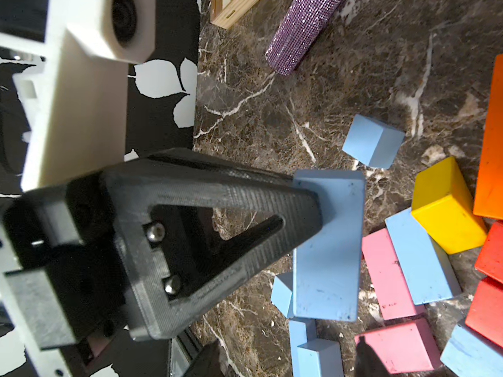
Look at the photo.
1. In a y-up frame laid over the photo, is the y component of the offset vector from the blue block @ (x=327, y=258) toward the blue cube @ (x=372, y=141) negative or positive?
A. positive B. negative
A.
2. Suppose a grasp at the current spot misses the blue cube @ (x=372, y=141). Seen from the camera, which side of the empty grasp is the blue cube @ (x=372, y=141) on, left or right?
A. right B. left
A.
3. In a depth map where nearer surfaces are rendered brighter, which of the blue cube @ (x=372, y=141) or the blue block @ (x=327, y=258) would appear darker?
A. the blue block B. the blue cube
B.
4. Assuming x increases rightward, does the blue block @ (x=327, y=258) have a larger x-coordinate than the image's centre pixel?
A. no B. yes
B.
